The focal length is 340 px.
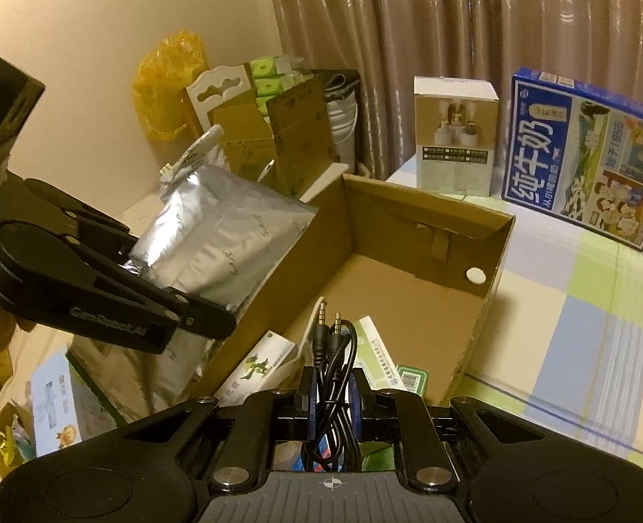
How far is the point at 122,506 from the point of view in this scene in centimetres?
3.9

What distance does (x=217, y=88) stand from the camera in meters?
1.22

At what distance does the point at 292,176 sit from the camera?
3.879 ft

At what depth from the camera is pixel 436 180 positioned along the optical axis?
0.54 meters

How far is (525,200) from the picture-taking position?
0.49m

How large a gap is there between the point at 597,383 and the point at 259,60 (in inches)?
55.77

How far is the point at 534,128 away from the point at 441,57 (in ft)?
3.37

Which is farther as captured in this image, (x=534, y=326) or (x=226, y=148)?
(x=226, y=148)

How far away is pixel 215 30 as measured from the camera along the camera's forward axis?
131.9 centimetres

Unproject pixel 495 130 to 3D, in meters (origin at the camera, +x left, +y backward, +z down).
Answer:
(-0.262, -0.449, -0.206)

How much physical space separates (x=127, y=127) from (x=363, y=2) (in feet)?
3.70

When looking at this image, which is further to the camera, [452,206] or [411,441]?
[452,206]

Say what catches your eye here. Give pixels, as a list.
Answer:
- coiled black audio cable (333, 367)

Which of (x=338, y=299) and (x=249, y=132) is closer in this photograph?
(x=338, y=299)

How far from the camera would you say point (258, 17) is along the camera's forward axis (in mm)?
1454

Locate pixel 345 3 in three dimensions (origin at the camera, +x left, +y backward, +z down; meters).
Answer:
(-0.100, -1.240, -1.177)

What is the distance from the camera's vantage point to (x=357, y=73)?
140.9 cm

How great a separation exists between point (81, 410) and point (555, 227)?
0.85 meters
